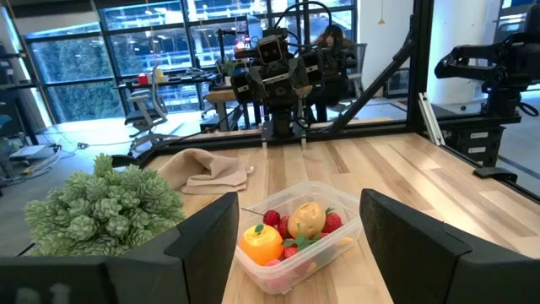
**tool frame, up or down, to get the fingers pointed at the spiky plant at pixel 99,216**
down

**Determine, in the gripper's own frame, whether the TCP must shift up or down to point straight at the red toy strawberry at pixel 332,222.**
down

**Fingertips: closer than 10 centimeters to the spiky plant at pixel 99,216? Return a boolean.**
False

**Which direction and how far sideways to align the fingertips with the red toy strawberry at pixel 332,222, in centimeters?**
right 6.9

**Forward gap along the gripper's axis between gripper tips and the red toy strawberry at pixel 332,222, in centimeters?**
21.4

